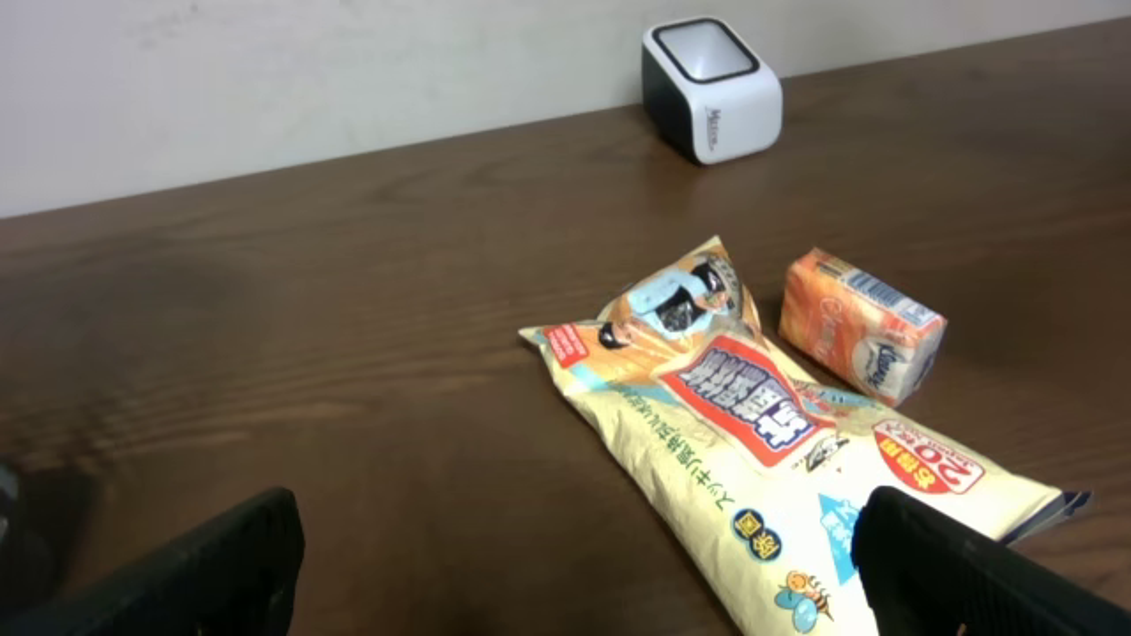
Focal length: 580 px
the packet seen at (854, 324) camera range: 0.28 m
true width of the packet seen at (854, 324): 0.05 m
